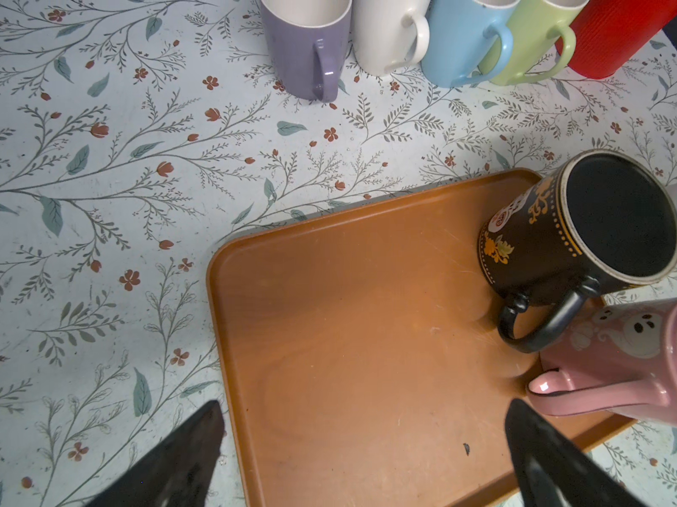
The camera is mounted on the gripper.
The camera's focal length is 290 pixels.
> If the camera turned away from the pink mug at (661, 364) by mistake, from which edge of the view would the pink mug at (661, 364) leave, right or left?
right
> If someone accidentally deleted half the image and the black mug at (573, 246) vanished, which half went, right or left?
right
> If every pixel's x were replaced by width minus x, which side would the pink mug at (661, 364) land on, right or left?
left
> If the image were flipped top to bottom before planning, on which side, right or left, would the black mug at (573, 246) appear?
right
